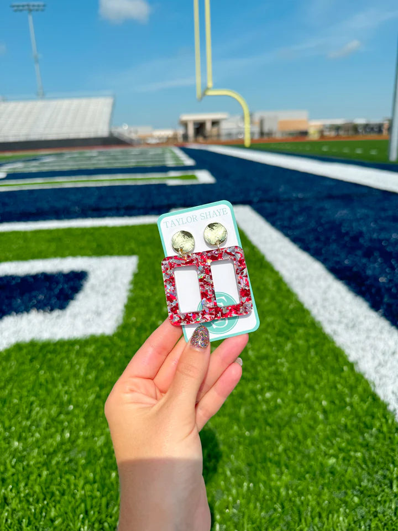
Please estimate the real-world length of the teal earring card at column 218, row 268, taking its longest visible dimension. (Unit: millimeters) I'd put the teal earring card at column 218, row 268 at 93 mm.
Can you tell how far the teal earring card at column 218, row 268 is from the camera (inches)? Roughly 13.0 in.
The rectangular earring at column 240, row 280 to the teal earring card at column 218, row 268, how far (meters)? Roughly 0.017 m.
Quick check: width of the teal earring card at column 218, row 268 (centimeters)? Around 5.1 cm, I'd say.
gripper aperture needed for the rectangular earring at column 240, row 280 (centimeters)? I'd put it at 2.4 cm.
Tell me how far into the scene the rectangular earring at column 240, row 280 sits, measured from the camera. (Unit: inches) 12.9 in, roughly.
